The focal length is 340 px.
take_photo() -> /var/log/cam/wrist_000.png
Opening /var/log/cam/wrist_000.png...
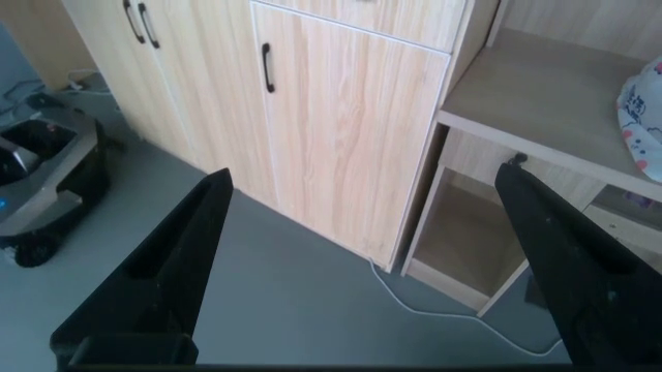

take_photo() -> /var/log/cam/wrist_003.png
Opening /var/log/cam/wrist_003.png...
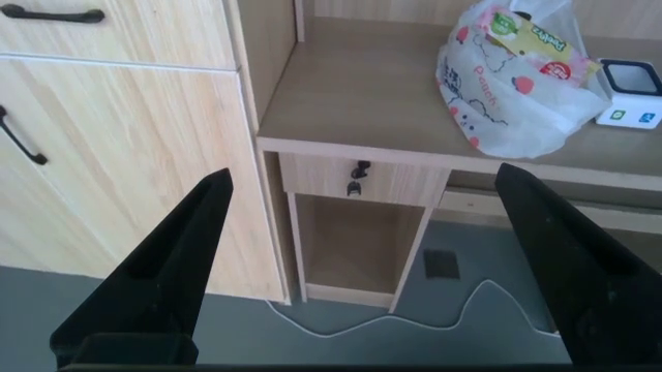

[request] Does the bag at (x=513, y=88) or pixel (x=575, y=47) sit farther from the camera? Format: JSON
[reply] {"estimate": "pixel (x=575, y=47)"}
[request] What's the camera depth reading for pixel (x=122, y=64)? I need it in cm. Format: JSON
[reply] {"estimate_cm": 43.9}
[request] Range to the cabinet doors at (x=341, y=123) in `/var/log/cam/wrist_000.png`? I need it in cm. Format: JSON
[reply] {"estimate_cm": 76.1}
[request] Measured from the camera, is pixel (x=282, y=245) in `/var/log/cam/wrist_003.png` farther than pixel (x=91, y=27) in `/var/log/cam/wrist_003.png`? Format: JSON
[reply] {"estimate": true}
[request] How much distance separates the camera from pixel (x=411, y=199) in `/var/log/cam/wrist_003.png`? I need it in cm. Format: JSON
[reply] {"estimate_cm": 58.9}
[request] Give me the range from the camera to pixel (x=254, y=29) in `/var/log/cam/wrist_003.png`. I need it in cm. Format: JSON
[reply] {"estimate_cm": 45.3}
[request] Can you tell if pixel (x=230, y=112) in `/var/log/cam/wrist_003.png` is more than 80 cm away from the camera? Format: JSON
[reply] {"estimate": false}
